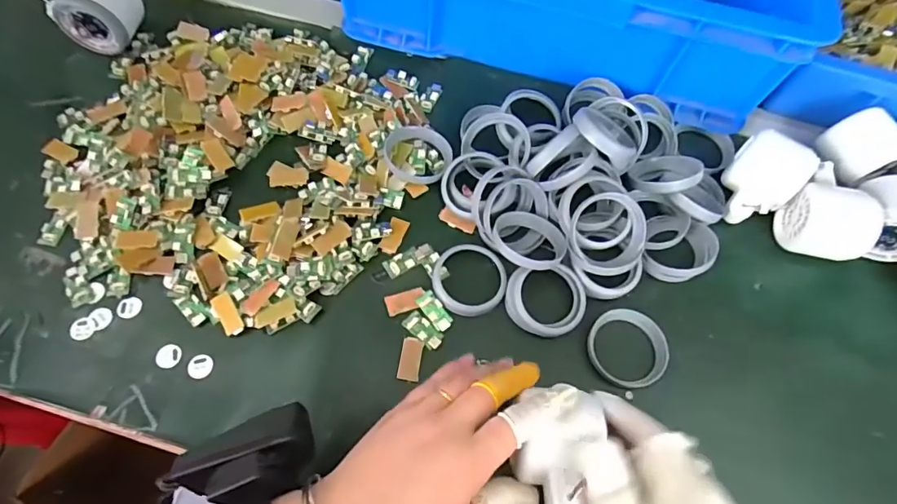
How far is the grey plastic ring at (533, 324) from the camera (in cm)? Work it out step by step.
Edges: (504, 300), (586, 300)
Real size ≈ 6.4 cm
Size in pixels = 586 − 504 = 82 px
Focal length ≈ 480 px
Depth = focal length × real size / size in pixels = 480 × 6.4 / 82 = 37.5 cm
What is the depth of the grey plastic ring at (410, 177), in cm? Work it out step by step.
Edges: (382, 153), (452, 153)
Real size ≈ 6.2 cm
Size in pixels = 452 − 382 = 70 px
Depth = focal length × real size / size in pixels = 480 × 6.2 / 70 = 42.5 cm
